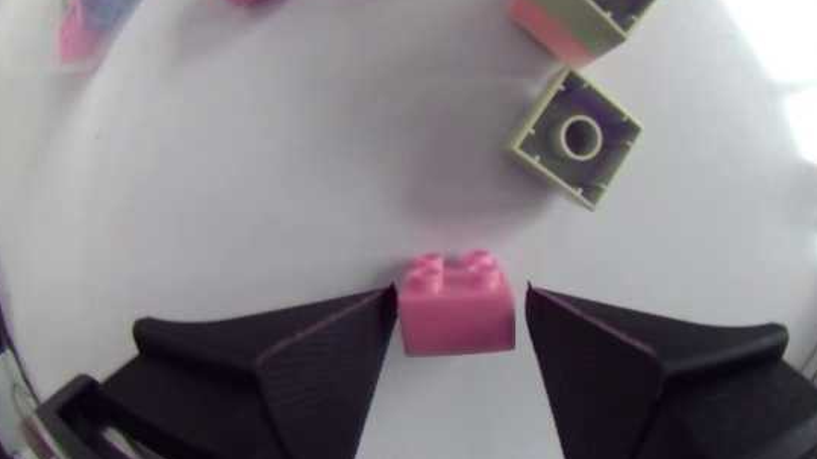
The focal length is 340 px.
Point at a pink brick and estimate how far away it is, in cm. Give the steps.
Position in the image: (455, 299)
Endpoints: (399, 306), (512, 300)
Apparent size = √((512 - 399)² + (306 - 300)²) = 113 px
True size ≈ 3.1 cm
Distance from the camera = focal length · true size / apparent size = 340 · 3.1 / 113 = 9.3 cm
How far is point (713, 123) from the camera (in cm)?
11.7
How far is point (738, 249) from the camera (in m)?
0.126
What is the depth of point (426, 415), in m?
0.128
